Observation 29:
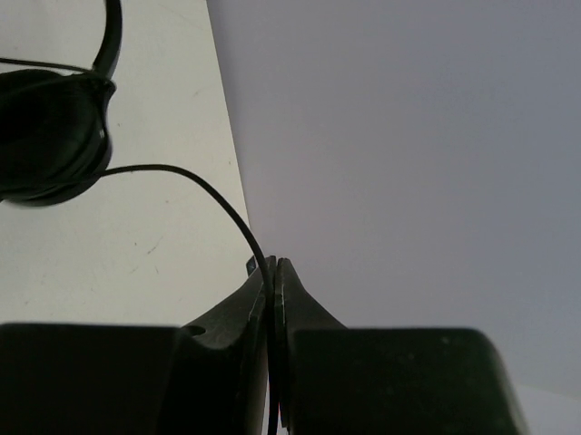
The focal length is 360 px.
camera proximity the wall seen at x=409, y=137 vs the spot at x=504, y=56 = The spot at x=504, y=56.
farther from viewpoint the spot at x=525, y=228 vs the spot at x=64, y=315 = The spot at x=525, y=228.
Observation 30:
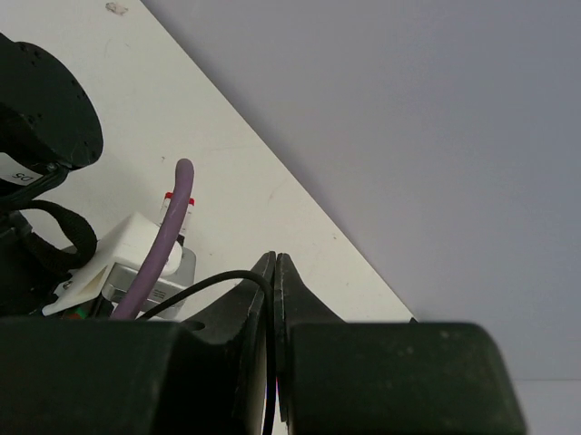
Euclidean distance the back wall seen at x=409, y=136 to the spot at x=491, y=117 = 10.0 centimetres.
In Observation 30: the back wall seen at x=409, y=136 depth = 47.2 centimetres.
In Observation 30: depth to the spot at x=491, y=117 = 40.2 centimetres.
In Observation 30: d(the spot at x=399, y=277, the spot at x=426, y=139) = 26.3 centimetres.
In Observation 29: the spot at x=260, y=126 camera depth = 59.2 centimetres.
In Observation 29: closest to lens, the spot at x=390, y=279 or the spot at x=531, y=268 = The spot at x=531, y=268.
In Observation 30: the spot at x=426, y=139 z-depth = 46.1 centimetres.
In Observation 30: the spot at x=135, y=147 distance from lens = 48.5 centimetres.
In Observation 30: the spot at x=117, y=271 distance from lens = 18.1 centimetres.
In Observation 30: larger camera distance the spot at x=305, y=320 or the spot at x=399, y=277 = The spot at x=399, y=277.
